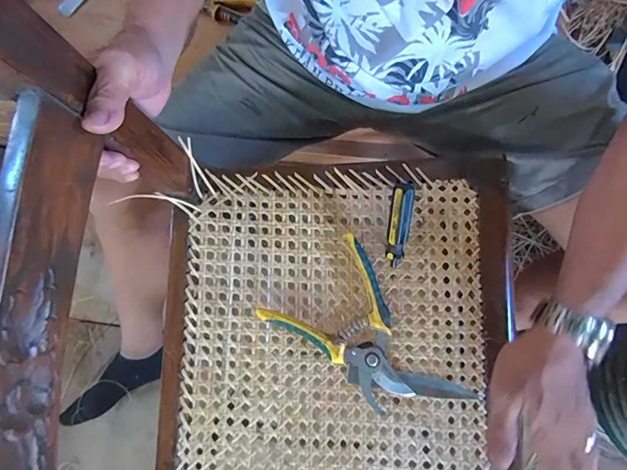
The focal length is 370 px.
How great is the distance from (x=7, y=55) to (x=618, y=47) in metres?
0.756

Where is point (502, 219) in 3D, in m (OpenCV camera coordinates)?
(0.223, -0.018, 0.431)

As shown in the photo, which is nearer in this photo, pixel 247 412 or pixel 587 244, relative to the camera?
pixel 587 244

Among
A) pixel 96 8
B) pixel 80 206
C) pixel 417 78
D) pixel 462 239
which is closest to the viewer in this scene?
pixel 80 206

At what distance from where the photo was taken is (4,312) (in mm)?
219

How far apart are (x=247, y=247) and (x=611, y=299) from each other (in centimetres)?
36.1

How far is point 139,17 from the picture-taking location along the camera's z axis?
31.6 centimetres

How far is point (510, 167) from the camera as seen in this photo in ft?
1.481

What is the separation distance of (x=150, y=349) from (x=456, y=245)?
2.111 ft

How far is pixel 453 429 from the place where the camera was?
0.397m

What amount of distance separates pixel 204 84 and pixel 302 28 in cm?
15.2

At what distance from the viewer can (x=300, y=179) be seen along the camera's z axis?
1.451ft

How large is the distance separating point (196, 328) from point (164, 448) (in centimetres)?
13.2

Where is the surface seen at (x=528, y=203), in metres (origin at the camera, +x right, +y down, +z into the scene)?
(0.274, -0.040, 0.467)

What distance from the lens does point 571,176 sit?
0.419 meters

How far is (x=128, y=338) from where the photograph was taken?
0.695 meters

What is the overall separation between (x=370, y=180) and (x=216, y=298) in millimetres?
230

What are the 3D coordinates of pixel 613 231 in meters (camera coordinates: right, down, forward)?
(0.268, -0.003, 0.328)

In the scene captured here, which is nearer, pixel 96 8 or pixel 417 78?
pixel 417 78

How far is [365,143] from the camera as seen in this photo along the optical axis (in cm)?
69.9

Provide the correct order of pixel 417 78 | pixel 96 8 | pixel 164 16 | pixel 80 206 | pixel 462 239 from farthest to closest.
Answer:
pixel 96 8, pixel 462 239, pixel 417 78, pixel 164 16, pixel 80 206

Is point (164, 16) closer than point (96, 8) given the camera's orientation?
Yes

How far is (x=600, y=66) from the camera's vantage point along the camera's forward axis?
0.429 metres
